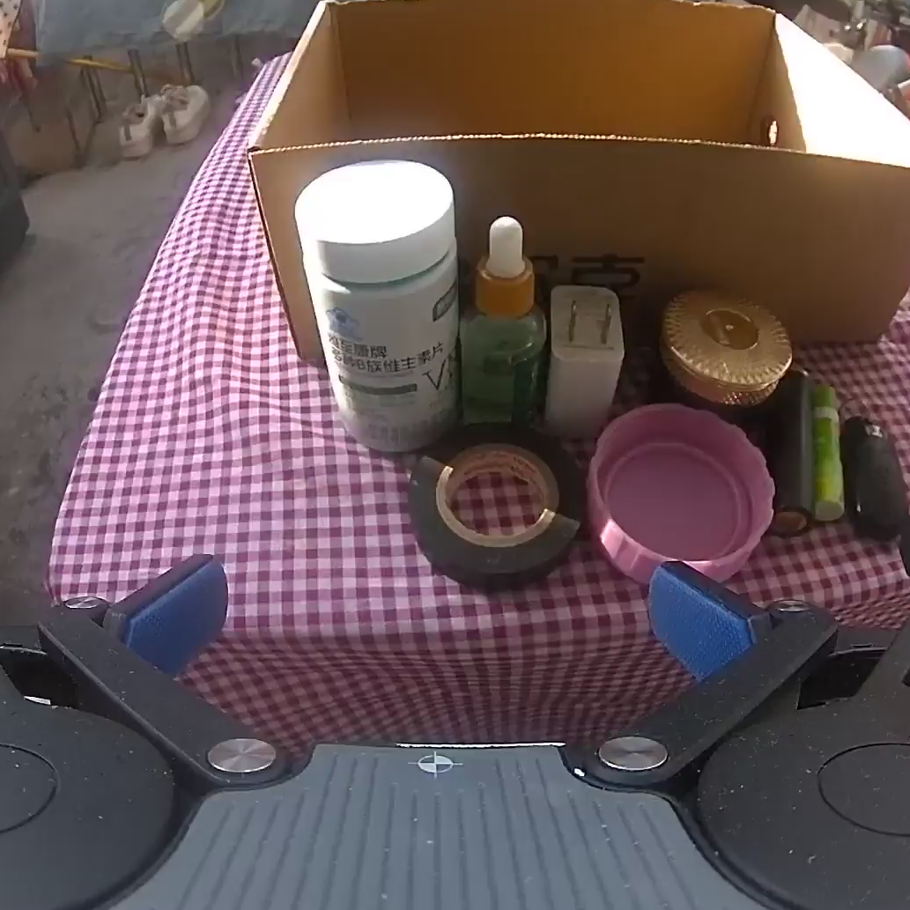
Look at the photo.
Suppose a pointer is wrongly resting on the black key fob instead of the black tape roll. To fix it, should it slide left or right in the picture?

left

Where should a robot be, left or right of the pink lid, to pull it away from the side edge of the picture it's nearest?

left

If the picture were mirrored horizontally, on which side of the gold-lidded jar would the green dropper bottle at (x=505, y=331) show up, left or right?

right

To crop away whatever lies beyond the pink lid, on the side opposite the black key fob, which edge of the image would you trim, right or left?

left

